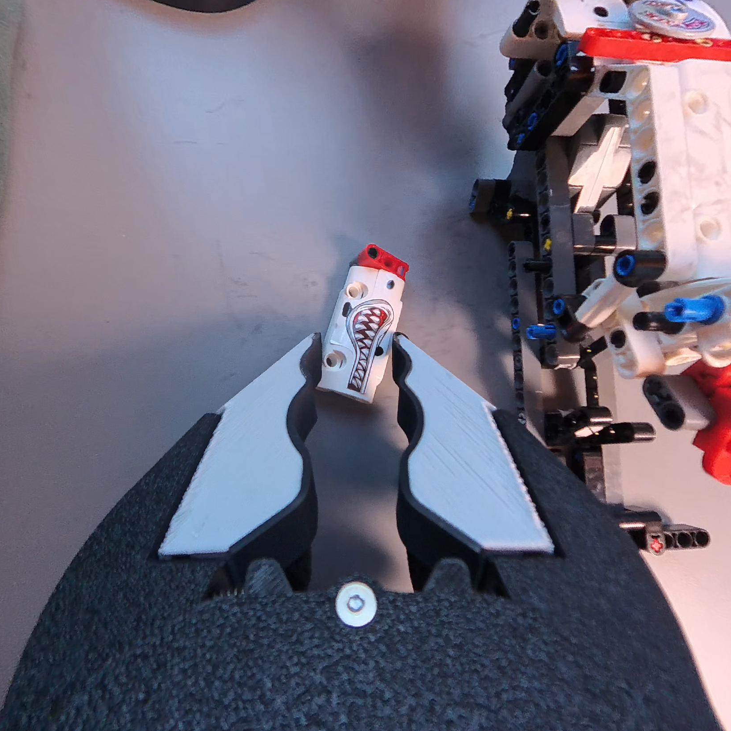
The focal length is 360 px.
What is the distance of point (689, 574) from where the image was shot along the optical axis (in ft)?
0.492

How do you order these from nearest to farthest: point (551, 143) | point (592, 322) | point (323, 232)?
point (592, 322) → point (551, 143) → point (323, 232)

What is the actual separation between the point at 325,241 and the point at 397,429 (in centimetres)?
9.2

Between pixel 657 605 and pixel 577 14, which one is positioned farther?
pixel 577 14

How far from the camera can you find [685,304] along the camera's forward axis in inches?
2.98

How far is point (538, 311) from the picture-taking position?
14.4cm

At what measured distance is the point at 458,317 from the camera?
0.167m

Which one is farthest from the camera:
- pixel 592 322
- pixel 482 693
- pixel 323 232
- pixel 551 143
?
pixel 323 232

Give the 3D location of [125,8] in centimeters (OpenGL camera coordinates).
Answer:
(-12.3, 18.2, -18.5)

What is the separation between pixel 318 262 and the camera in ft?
0.541

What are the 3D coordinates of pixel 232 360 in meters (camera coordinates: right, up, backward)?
(-0.056, 0.002, -0.149)

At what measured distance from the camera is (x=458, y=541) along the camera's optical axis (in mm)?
64

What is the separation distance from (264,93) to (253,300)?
0.112 metres

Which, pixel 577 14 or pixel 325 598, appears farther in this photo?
pixel 577 14

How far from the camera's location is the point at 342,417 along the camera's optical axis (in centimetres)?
14.9

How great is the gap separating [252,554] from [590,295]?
0.347 feet

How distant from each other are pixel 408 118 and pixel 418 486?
0.632 feet

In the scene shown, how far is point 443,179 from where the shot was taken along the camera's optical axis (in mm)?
184

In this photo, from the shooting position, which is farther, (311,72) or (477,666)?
(311,72)

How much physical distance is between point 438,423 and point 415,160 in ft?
0.497

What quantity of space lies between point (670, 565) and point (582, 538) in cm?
13.3

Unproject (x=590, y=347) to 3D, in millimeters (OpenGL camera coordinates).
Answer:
(84, 7, -135)

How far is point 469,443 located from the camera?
0.278ft
